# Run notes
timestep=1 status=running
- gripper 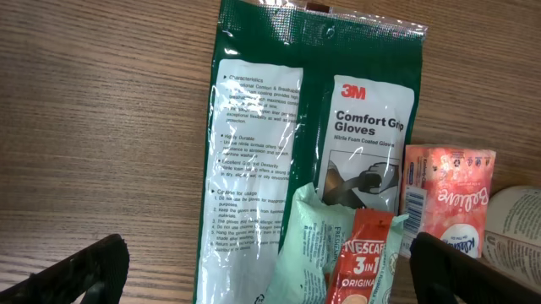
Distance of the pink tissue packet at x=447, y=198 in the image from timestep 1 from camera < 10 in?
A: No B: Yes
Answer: B
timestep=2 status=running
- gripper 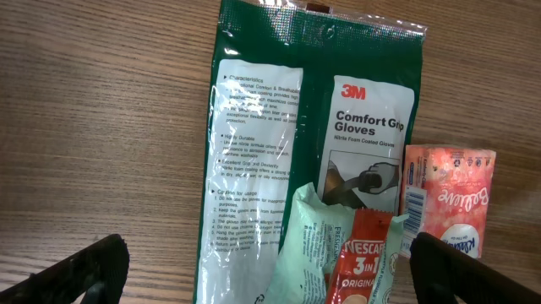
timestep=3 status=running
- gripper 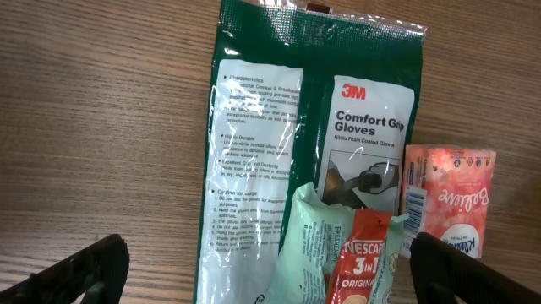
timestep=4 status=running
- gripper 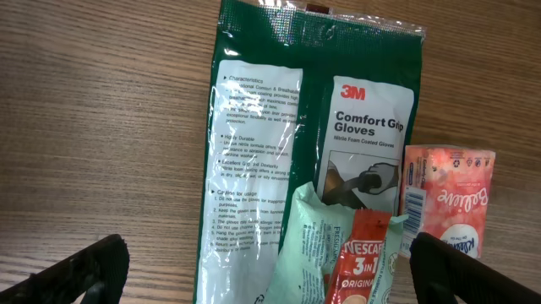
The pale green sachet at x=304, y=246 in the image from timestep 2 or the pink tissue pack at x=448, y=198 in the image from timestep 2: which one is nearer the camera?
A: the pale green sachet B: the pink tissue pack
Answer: A
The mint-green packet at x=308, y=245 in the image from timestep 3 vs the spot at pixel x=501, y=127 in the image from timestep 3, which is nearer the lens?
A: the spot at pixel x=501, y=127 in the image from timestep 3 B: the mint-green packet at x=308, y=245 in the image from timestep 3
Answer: B
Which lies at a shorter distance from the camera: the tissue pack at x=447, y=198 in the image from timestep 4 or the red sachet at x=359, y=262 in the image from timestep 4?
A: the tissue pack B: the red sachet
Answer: B
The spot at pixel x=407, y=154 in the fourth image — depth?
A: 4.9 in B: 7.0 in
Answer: B
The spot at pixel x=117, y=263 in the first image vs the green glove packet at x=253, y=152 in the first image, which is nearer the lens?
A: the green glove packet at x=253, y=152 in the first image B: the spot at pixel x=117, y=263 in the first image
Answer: B
